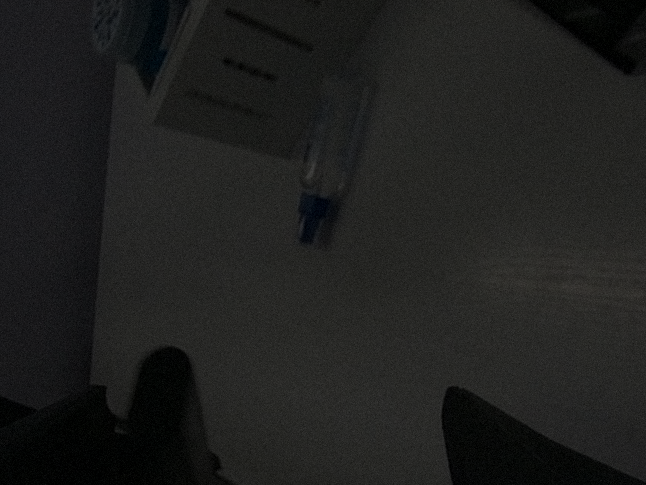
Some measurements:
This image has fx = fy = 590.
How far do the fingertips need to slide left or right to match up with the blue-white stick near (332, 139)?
right: 2.9 centimetres
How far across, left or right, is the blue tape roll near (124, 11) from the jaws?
left: 11.1 centimetres
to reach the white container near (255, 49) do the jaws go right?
nope
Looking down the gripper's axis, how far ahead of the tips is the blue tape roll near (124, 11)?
32.3 centimetres
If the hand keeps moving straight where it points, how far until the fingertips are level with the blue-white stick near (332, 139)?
30.5 centimetres
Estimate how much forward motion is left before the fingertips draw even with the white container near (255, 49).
33.6 centimetres
